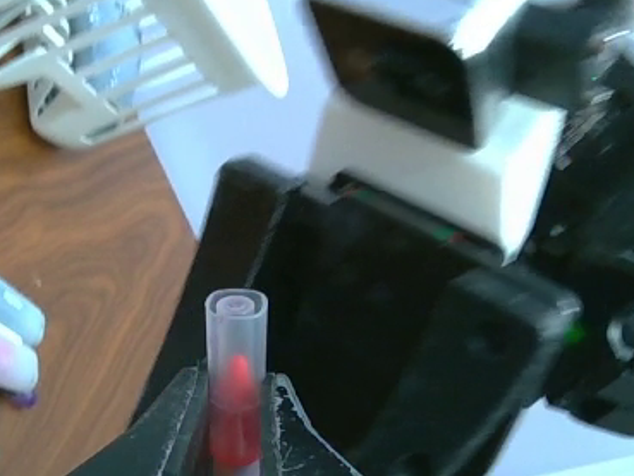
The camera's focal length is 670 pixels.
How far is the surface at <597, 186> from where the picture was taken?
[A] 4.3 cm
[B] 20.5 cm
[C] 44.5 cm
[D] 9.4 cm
B
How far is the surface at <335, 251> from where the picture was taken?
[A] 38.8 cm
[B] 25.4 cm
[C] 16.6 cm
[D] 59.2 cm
C
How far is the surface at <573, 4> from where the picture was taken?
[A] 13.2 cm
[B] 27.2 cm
A
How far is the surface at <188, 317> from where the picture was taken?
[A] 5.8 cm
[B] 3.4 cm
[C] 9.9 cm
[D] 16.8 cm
D
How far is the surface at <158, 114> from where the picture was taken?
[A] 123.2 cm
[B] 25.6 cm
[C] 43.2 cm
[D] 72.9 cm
C
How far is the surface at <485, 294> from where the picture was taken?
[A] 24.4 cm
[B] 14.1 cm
B
